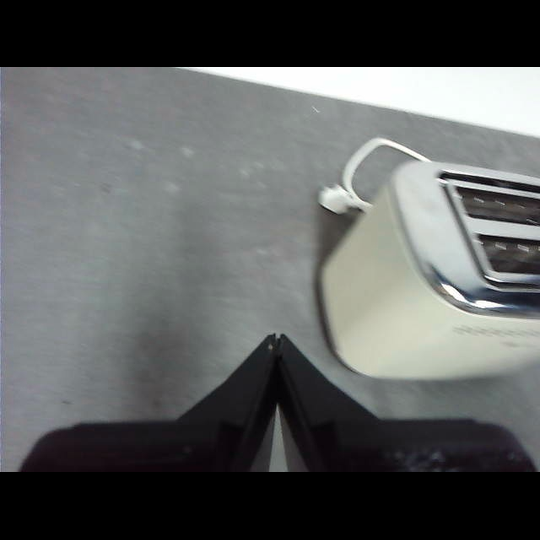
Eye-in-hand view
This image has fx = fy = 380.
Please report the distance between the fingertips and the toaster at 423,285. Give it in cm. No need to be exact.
19
